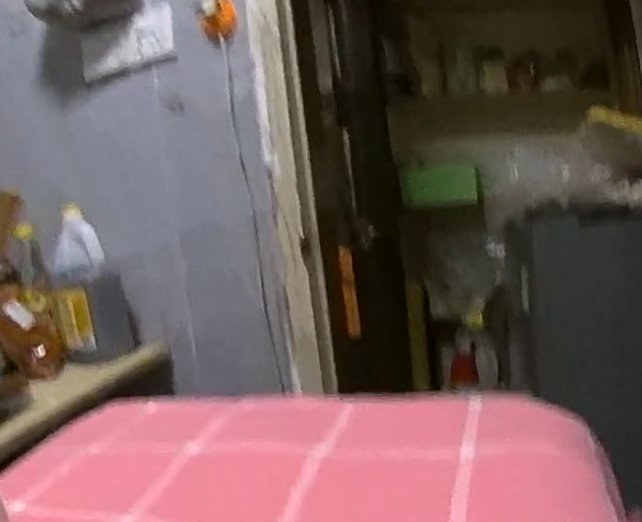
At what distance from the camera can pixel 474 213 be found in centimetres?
204.1

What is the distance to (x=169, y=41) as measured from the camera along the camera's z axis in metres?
0.900

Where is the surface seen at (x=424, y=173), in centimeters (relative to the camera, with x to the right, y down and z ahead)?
(33.4, -29.6, 197.9)

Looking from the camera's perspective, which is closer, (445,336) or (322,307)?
(322,307)

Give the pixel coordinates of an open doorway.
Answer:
[496,163]

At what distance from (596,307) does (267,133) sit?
0.712 meters

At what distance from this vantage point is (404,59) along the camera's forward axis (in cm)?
207.8

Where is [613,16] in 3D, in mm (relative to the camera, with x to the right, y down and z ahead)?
(948, -900, 1786)

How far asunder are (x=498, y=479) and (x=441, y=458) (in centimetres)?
5.1

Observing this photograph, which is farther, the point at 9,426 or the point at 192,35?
the point at 192,35

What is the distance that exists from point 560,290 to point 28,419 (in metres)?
0.962

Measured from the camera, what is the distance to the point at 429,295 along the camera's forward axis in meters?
2.134

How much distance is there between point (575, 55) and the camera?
1.922m

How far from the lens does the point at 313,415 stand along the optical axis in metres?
0.504

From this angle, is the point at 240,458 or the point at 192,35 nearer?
the point at 240,458

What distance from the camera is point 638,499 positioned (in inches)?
43.95

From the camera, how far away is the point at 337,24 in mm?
1627

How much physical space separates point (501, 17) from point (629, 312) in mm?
1322
